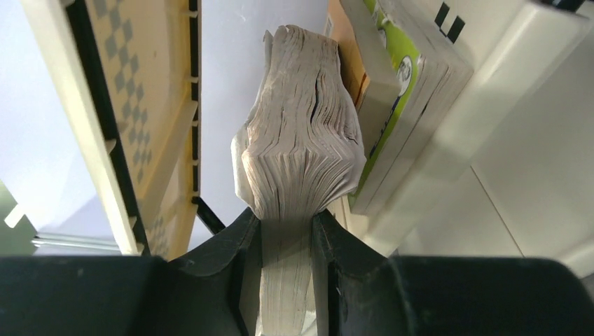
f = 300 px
Q1. farther from camera: point <398, 102> than point <67, 183>?
(A) Yes
(B) No
A1. B

Q2. Point <590, 164> farther than point <73, 78> by?
(A) 7.1cm
(B) 26.7cm
(C) 51.9cm
(D) 13.8cm
A2. D

Q3. Please determine how far apart point <24, 211> and point <590, 164> are.
(A) 73.5cm
(B) 46.3cm
(C) 116.9cm
(D) 185.8cm
A3. C

Q4. Range to point <373, 63>?
(A) 38.9cm
(B) 80.8cm
(C) 167.8cm
(D) 18.7cm
A4. D

Q5. When you look at this photo, can you tell me which of the two, point <24, 211> or point <410, 165>, is positioned farther away from the camera that took it?
(A) point <24, 211>
(B) point <410, 165>
A5. A

Q6. Determine the distance from point <410, 165> to point <398, 102>.
(A) 4.5cm
(B) 3.2cm
A6. A

